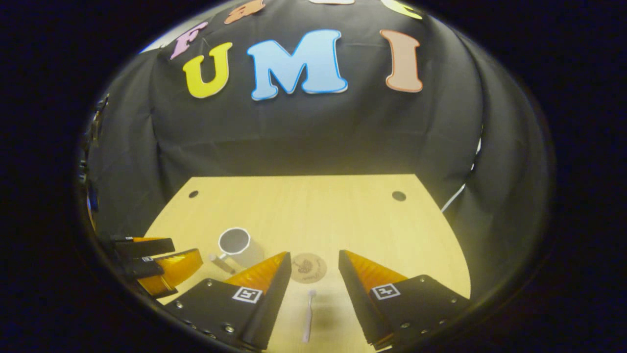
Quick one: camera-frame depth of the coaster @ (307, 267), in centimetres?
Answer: 29.8
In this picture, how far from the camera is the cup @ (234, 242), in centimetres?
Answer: 30.1
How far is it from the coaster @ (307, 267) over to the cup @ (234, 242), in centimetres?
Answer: 16.4
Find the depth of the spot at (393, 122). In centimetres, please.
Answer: 45.2
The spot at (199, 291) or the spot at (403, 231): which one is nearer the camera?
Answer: spot at (199, 291)
